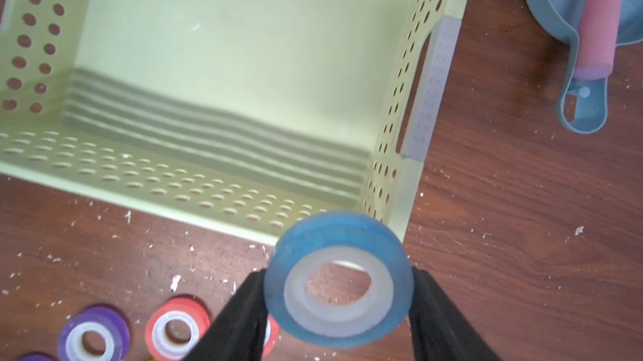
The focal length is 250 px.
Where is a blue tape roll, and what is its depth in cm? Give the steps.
Location: (332, 237)
Edges: (324, 345), (357, 213)
Span in the image = √((357 - 324)² + (345 - 213)²) = 136 px
True span ≈ 5.0 cm
Depth = focal length · true span / span in the image = 250 · 5.0 / 136 = 9.2 cm
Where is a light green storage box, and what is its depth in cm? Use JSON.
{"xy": [186, 82], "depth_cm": 22.5}
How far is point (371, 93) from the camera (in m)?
0.233
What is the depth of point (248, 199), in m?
0.190
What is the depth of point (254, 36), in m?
0.228
